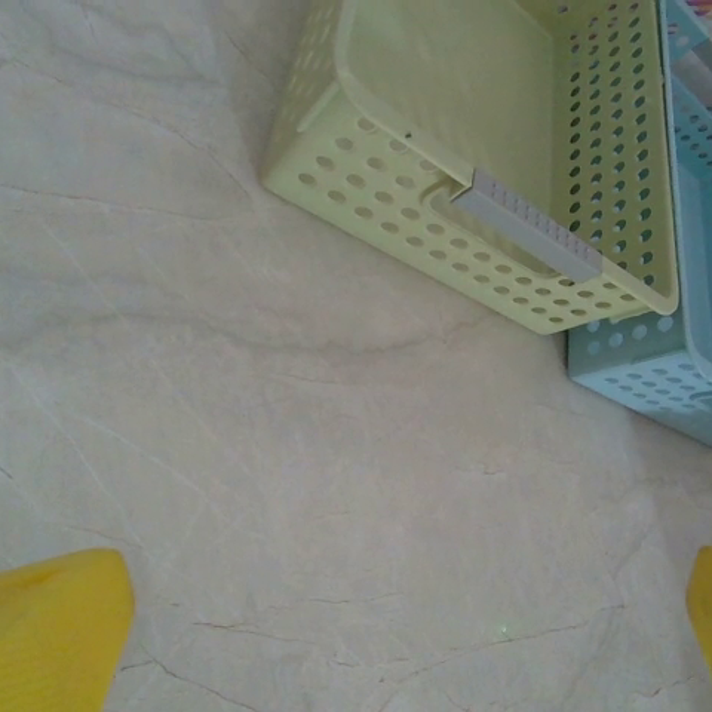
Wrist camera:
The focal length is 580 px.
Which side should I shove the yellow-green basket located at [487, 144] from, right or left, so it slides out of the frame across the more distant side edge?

Right

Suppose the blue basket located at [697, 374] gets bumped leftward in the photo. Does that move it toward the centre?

Yes

